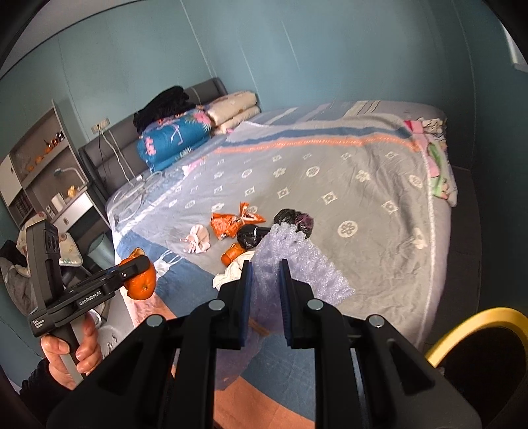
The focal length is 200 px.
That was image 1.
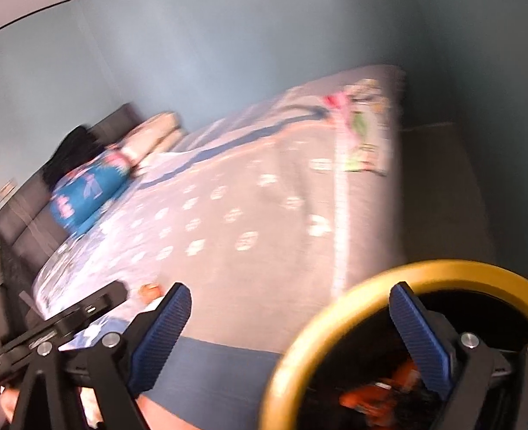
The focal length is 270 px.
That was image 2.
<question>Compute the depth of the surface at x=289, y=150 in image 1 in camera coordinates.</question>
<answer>~79.3 cm</answer>
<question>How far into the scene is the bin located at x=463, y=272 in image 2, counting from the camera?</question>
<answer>~18.4 cm</answer>
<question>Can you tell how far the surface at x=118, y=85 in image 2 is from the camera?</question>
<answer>~225.1 cm</answer>
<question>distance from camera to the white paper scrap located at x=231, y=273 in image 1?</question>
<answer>~39.5 cm</answer>
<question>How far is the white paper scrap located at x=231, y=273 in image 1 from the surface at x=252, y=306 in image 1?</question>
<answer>~30.0 cm</answer>
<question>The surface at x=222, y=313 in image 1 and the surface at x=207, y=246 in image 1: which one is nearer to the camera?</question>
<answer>The surface at x=222, y=313 in image 1</answer>
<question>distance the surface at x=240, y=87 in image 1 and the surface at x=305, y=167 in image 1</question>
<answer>~198.0 cm</answer>
